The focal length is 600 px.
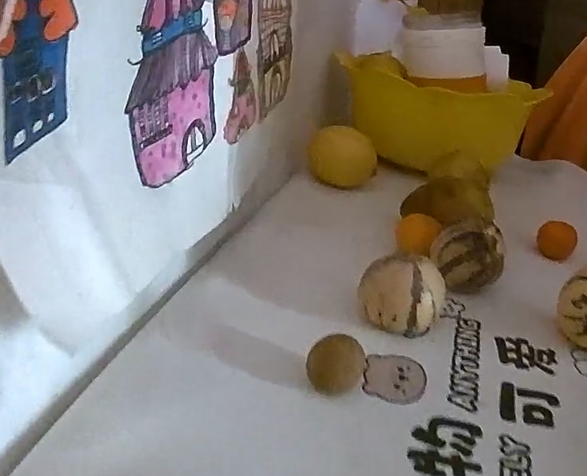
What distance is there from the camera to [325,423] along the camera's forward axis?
10.04 inches

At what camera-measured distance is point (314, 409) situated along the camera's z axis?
0.264 meters

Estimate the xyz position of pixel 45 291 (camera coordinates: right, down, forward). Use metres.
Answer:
(-0.092, 0.017, 0.206)

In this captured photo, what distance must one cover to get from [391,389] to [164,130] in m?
0.172

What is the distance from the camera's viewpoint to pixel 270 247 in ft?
1.343

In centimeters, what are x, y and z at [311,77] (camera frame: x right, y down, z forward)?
(1.5, -14.8, 53.2)

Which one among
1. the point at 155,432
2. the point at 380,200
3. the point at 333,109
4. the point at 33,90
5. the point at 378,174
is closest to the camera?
the point at 33,90

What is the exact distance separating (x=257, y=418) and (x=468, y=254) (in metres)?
0.174

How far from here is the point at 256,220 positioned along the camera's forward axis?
44.5cm

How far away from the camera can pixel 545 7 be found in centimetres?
79.9

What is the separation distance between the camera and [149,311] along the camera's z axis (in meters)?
0.321

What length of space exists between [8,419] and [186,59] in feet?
0.639

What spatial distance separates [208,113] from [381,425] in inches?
7.57

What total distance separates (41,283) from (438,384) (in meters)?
0.195

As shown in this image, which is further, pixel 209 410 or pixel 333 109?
pixel 333 109

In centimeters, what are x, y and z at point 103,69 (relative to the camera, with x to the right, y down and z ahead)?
(-8.0, -7.3, 23.5)

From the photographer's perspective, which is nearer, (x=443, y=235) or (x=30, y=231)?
(x=30, y=231)

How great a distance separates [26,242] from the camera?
20.3 cm

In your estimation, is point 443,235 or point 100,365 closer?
point 100,365

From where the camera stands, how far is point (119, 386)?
0.262 metres

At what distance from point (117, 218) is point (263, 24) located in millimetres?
196

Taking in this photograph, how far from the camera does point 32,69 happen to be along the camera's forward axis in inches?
7.69

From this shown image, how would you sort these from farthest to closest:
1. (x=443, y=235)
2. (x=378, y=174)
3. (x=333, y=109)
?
(x=333, y=109), (x=378, y=174), (x=443, y=235)
